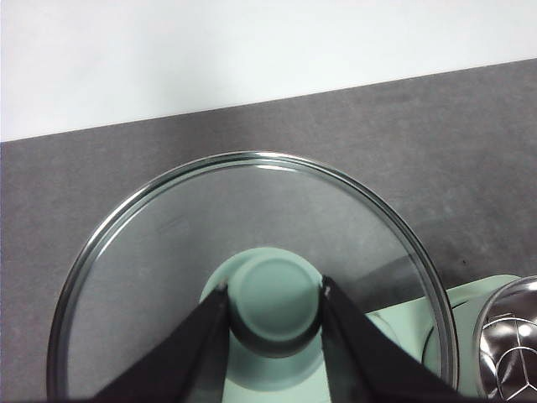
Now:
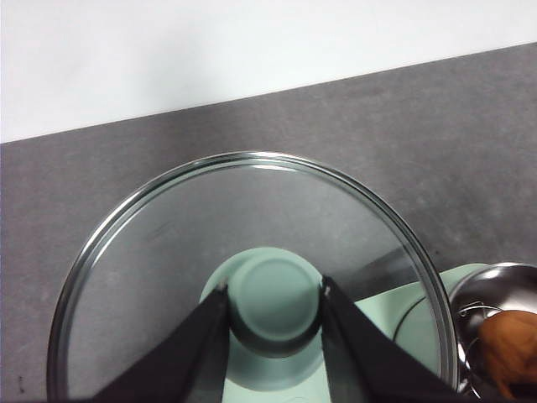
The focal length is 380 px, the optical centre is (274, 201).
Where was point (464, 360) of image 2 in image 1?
[495, 373]
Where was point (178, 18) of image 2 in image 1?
[216, 20]
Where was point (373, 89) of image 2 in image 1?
[401, 95]
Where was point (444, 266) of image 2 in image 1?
[471, 277]
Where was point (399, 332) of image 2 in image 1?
[428, 341]
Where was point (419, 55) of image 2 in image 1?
[448, 63]
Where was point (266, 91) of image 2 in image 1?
[294, 94]
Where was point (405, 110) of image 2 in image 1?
[433, 118]
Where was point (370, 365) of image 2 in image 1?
on the gripper
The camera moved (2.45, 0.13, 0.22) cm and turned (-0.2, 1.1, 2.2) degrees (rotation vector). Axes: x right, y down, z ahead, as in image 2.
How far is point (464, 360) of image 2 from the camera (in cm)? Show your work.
Match in image 1: (495, 373)
Lens distortion: small
With the camera's turn undone = (495, 373) rotated by (0.2, -1.1, -2.2) degrees = (491, 361)
Parallax in x = 491 - 464 = 27 px
Pixels from centre = 491 - 274 = 217 px
Depth = (focal length * move right - pixels from centre * move ahead) / parallax = (380 * 2.45 - 217 * 0.22) / 27 = (931 - 47.74) / 27 = 883.26 / 27 = 32.7 cm
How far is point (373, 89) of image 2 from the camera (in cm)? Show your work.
Match in image 1: (401, 95)
Lens distortion: small
With the camera's turn undone = (401, 95) rotated by (0.2, -1.1, -2.2) degrees = (389, 90)
Parallax in x = 389 - 373 = 16 px
Pixels from centre = 389 - 274 = 115 px
Depth = (focal length * move right - pixels from centre * move ahead) / parallax = (380 * 2.45 - 115 * 0.22) / 16 = (931 - 25.3) / 16 = 905.7 / 16 = 56.6 cm
